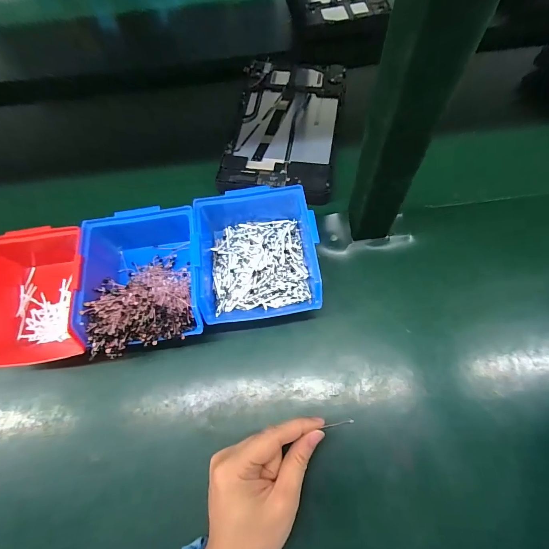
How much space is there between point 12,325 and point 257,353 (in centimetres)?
27.9

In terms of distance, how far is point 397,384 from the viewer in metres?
0.316

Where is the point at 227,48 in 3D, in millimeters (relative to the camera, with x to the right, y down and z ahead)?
(-158, -775, 1130)

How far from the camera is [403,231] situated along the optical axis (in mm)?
384

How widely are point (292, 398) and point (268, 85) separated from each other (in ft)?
1.459

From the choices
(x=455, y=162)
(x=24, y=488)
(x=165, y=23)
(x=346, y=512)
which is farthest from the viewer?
(x=165, y=23)

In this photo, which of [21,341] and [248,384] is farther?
[21,341]

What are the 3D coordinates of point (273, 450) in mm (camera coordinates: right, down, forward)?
(-1, 142, 244)

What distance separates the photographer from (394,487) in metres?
0.280

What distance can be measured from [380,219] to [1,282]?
16.65 inches

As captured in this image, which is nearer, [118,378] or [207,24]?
[118,378]

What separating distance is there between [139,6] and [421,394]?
1.256 metres

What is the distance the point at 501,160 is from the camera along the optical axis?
1.465ft

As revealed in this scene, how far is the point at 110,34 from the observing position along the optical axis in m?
1.012

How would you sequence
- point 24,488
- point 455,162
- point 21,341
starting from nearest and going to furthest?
point 24,488 < point 21,341 < point 455,162

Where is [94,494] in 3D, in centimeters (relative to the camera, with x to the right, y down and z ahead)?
(-17.4, 21.5, 29.8)

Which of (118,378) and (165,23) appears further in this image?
(165,23)

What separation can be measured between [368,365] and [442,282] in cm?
13.6

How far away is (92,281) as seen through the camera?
33.4cm

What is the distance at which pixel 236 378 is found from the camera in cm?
33.2

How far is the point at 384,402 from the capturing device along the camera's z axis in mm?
310

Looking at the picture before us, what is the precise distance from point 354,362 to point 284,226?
179 mm

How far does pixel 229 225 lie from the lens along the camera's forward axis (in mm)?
395
